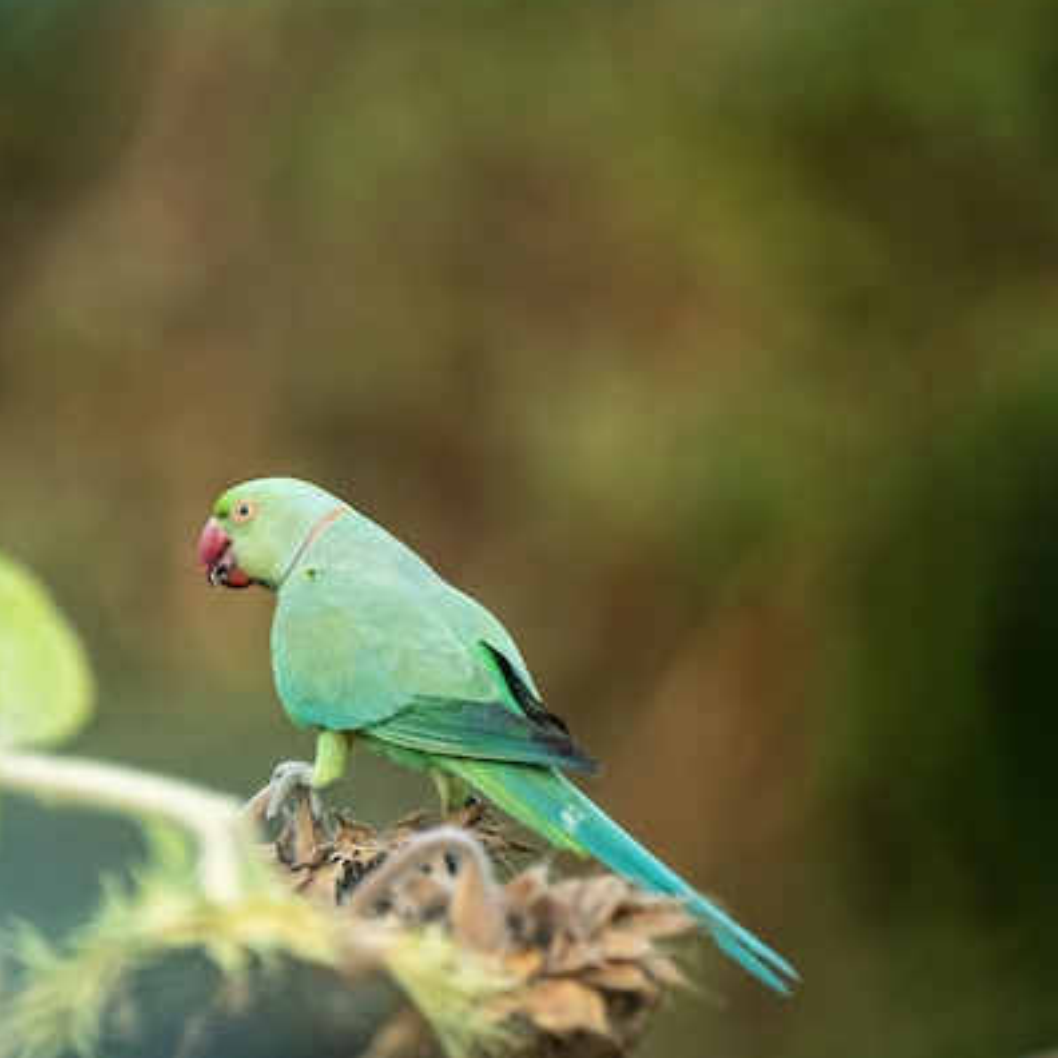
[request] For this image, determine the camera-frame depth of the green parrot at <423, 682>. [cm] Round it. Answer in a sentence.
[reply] Relative to the camera, the green parrot at <423, 682> sits at a depth of 170 centimetres.
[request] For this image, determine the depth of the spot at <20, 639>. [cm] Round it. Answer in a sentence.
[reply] Relative to the camera, the spot at <20, 639> sits at a depth of 122 centimetres.
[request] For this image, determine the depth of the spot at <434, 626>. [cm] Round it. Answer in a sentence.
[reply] Relative to the camera, the spot at <434, 626> sits at a depth of 172 centimetres.
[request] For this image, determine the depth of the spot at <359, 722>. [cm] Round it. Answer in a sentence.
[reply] Relative to the camera, the spot at <359, 722> sits at a depth of 171 centimetres.
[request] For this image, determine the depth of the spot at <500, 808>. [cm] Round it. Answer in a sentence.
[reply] Relative to the camera, the spot at <500, 808> sits at a depth of 171 centimetres.
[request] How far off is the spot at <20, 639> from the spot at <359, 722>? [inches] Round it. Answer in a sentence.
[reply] The distance separating the spot at <359, 722> and the spot at <20, 639> is roughly 20 inches.
